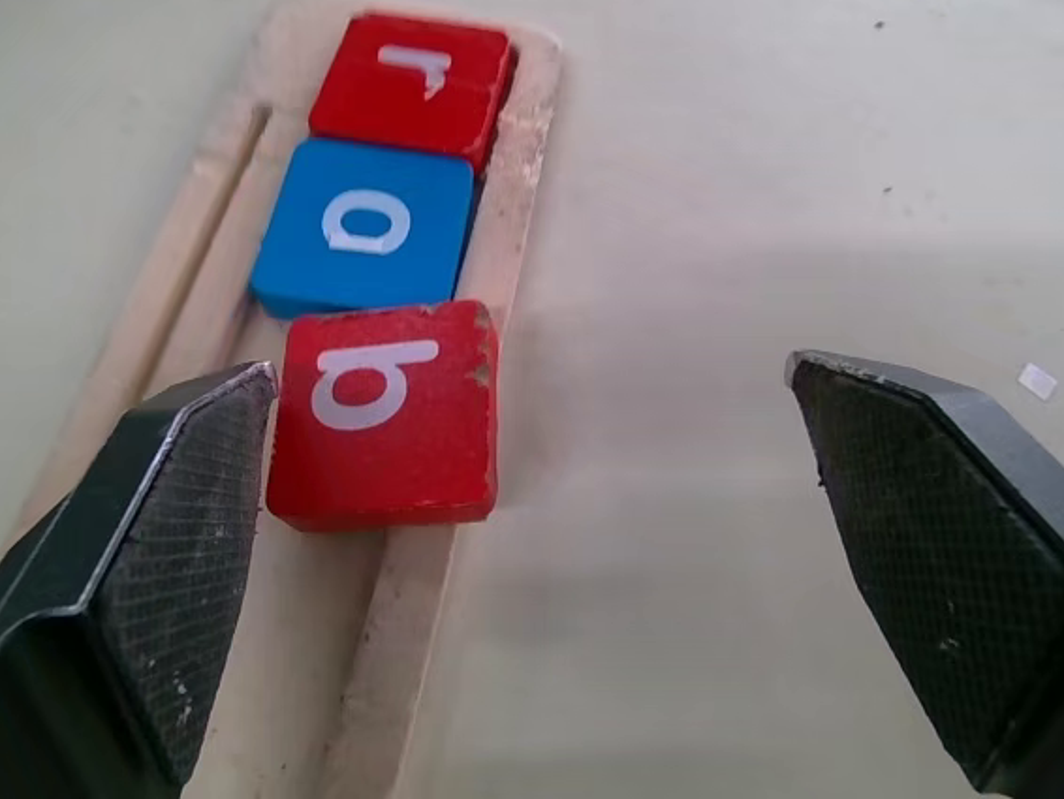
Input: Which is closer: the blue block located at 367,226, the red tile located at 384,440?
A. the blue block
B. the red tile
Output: B. the red tile
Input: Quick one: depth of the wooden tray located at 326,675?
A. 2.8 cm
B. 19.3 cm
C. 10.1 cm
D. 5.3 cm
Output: C. 10.1 cm
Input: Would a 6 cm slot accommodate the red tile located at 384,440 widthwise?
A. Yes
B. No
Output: A. Yes
